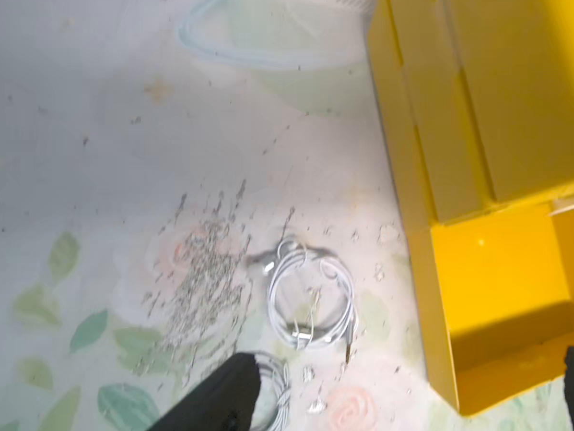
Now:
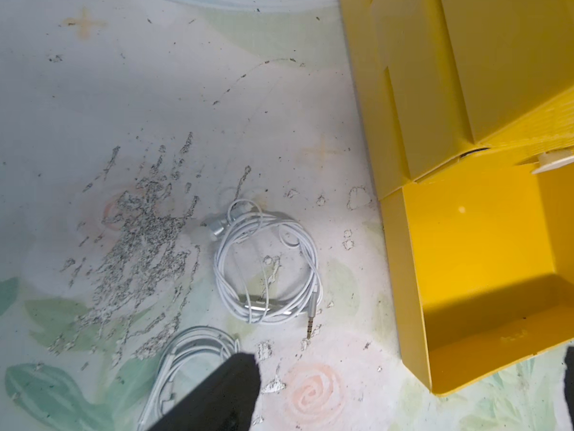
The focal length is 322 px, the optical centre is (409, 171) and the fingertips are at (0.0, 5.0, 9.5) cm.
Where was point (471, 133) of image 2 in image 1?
[495, 195]
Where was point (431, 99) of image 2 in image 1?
[459, 161]
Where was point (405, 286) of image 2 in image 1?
[432, 313]
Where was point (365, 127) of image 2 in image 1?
[393, 169]
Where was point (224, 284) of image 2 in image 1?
[274, 313]
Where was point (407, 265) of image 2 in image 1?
[434, 293]
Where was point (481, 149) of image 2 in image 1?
[503, 207]
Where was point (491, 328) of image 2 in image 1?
[511, 353]
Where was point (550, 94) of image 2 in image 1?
[561, 183]
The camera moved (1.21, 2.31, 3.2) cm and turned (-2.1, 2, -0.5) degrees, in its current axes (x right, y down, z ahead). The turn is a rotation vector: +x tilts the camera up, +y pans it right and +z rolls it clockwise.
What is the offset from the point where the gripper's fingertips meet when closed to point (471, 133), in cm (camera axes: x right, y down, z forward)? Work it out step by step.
Match in image 1: (495, 195)
Lens distortion: small, but non-square pixels can throw off triangulation
Estimated depth ≈ 14.9 cm
Right of the camera = (x - centre x) · depth / focal length = (471 - 409) · 14.9 / 322 = 2.9 cm
Down from the camera = (y - centre y) · depth / focal length = (133 - 171) · 14.9 / 322 = -1.8 cm
From the fingertips = (right, down, depth) - fingertips = (2.9, -1.8, 14.9) - (0.0, 5.0, 9.5) = (2.9, -6.8, 5.4) cm
Between the fingers? no
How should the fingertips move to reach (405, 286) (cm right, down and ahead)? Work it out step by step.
Match in image 1: (432, 313)
Lens distortion: small, but non-square pixels can throw off triangulation
Estimated depth ≈ 23.8 cm
Right of the camera ≈ -0.3 cm
Down from the camera ≈ 7.9 cm
From the fingertips = (right, down, depth) - fingertips = (-0.3, 7.9, 23.8) - (0.0, 5.0, 9.5) = (-0.3, 2.9, 14.3) cm
Between the fingers? no
